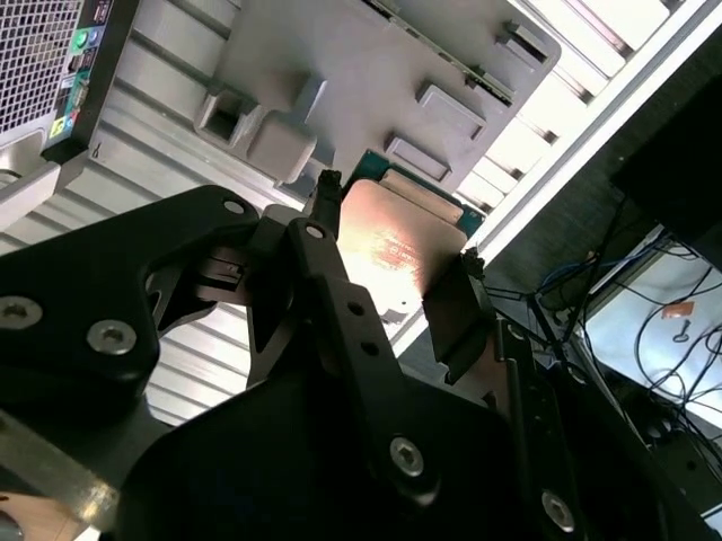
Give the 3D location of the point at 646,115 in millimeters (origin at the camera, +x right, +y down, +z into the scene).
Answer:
(773, -411, 1188)

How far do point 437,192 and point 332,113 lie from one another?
246 millimetres

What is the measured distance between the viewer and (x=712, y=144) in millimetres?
1052

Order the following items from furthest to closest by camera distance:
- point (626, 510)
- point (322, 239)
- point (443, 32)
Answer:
point (443, 32), point (322, 239), point (626, 510)

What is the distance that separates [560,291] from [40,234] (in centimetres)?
131.6

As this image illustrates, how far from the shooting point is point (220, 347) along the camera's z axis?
50.7 centimetres

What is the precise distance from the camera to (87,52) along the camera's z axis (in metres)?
0.311

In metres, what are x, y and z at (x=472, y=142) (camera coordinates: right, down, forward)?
(0.093, -0.104, 0.368)

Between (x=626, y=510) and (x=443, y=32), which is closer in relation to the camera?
(x=626, y=510)

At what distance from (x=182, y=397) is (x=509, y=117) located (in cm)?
48.2

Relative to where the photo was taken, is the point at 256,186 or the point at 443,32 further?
the point at 256,186

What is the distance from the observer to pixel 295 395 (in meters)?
0.072

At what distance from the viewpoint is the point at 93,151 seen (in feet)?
1.249

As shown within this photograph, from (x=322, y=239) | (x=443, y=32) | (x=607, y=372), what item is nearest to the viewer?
(x=322, y=239)

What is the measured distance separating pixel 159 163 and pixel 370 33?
209 millimetres

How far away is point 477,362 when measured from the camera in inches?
4.60

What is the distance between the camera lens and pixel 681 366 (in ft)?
4.965

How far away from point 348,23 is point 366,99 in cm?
5.6

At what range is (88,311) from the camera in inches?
2.56

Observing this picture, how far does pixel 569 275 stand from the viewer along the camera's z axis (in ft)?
4.496

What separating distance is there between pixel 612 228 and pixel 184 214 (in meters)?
1.488

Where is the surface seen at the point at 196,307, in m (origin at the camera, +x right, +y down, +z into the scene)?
(-0.037, 0.009, 0.102)

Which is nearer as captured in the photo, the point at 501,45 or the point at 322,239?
the point at 322,239
